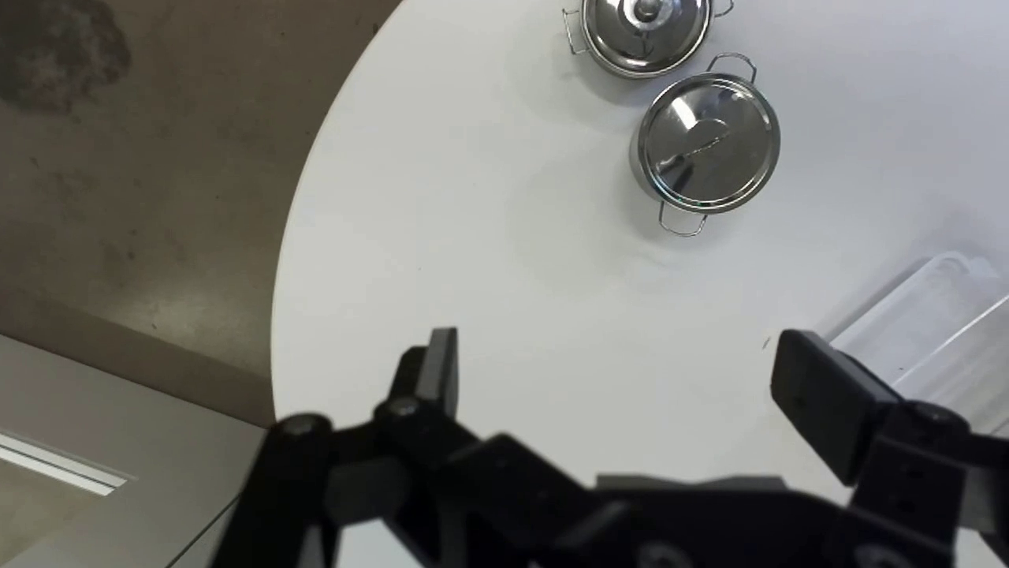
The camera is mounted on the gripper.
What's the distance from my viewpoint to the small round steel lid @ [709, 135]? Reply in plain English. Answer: The camera is 41.2cm from the small round steel lid @ [709, 135].
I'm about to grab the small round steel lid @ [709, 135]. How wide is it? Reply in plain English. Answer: roughly 9.6cm
